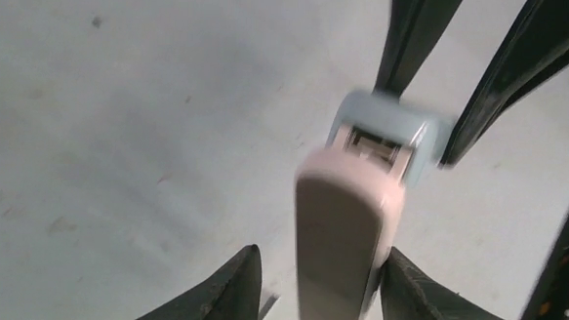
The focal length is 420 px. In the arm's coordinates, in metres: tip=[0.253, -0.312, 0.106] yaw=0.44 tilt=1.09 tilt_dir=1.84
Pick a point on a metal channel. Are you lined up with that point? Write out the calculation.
Metal channel: at (376, 149)
Going straight down, the gripper lands at: (318, 254)
Error right in the image ≈ 0.002 m
Error up in the image ≈ 0.025 m
Image right, in the arm's axes = (cos(yaw), sin(yaw)) = (cos(0.44), sin(0.44)) = (0.905, 0.426)
Image up, in the arm's axes = (-sin(yaw), cos(yaw)) = (-0.426, 0.905)
Move = error right × image right + error up × image up = 0.002 × (0.905, 0.426) + 0.025 × (-0.426, 0.905) = (-0.009, 0.023) m
Goal = tip + move = (0.253, -0.312) + (-0.009, 0.023) = (0.244, -0.289) m
Length of the move = √((-0.009)² + 0.023²) = 0.025 m
Lined up (within 0.02 m)? 0.025 ≥ 0.02, so no
